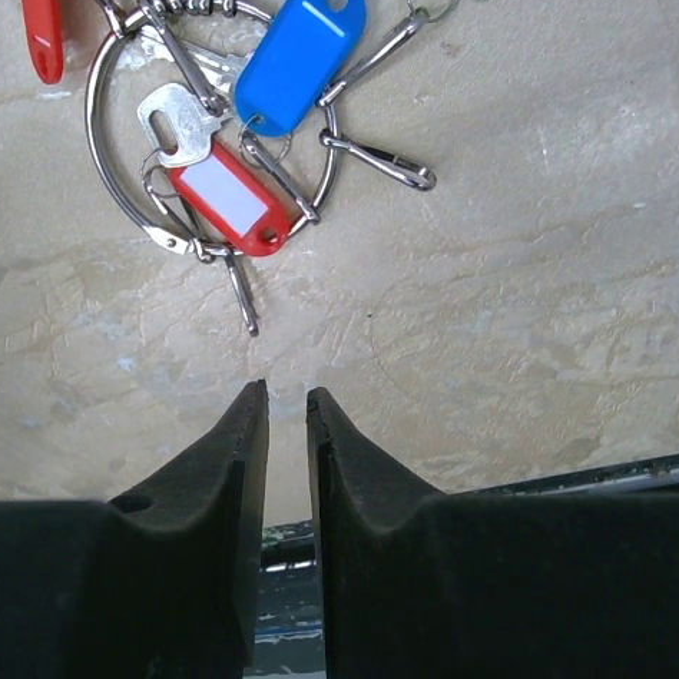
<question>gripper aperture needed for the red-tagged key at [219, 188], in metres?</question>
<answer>Approximately 0.022m</answer>
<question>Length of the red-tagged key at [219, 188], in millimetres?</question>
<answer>Approximately 40mm</answer>
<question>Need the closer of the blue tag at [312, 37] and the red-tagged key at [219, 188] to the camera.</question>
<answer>The blue tag</answer>
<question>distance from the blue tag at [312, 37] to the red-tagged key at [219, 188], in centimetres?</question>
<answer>Approximately 5.6cm</answer>
